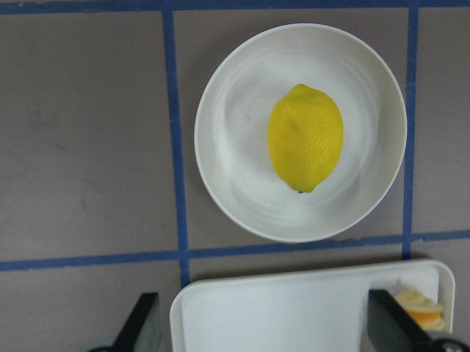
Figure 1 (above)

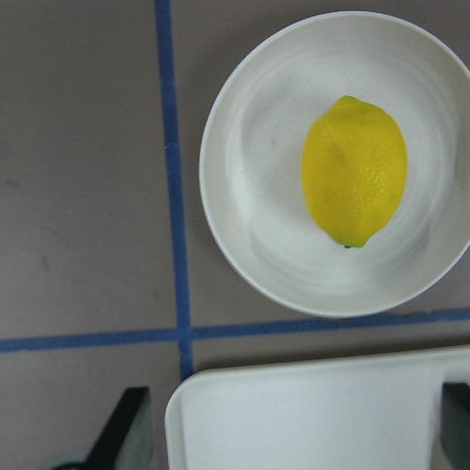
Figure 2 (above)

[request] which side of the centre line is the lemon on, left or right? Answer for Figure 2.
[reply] right
